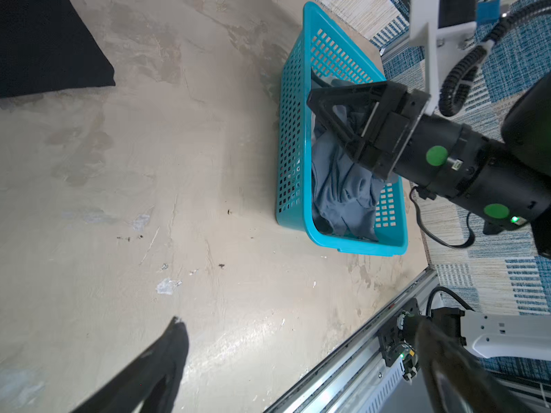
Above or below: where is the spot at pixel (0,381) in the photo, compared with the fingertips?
below

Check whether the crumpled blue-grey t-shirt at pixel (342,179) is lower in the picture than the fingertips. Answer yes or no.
no

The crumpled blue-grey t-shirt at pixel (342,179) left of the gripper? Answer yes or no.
no

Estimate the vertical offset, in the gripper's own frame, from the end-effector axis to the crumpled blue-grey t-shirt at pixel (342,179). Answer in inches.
down by 1.4in

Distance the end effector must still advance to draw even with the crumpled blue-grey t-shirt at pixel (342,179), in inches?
about 9.6in

